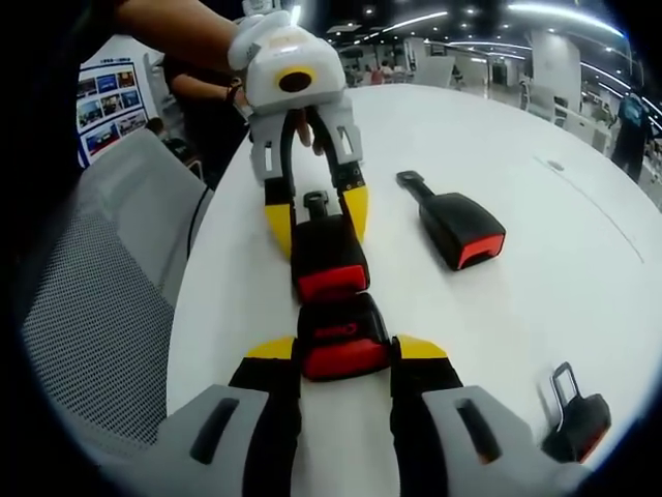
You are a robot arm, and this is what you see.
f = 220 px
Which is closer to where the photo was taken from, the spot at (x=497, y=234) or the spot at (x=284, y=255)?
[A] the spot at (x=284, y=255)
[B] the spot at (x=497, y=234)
[B] the spot at (x=497, y=234)
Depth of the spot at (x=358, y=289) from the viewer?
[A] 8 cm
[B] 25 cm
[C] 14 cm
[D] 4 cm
[C] 14 cm
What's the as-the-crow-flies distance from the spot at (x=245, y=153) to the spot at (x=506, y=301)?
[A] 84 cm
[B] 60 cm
[B] 60 cm
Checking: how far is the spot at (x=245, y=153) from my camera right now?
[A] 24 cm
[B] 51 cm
[B] 51 cm
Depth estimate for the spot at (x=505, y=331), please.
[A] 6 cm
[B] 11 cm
[B] 11 cm
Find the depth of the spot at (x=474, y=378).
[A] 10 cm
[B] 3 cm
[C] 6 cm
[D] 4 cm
[A] 10 cm
